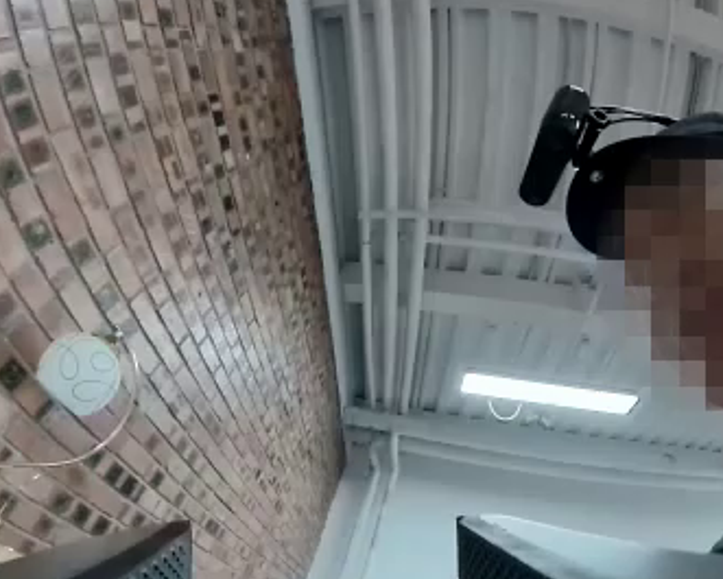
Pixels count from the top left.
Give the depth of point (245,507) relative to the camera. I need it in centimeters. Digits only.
117.3
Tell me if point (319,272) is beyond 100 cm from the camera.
Yep.
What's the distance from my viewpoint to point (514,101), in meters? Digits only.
1.713
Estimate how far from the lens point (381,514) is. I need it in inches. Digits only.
99.0
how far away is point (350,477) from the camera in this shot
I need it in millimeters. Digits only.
3036
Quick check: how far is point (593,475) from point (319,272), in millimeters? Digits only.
3186
